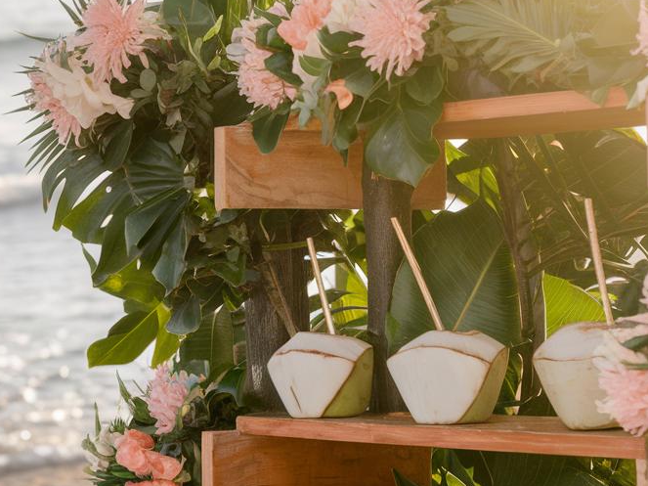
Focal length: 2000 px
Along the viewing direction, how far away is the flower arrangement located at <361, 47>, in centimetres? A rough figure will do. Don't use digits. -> One hundred ninety-nine centimetres.
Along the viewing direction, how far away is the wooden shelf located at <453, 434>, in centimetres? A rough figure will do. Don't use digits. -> One hundred ninety-five centimetres.
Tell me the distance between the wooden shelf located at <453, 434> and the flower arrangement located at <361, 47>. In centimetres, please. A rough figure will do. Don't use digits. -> Thirty-nine centimetres.
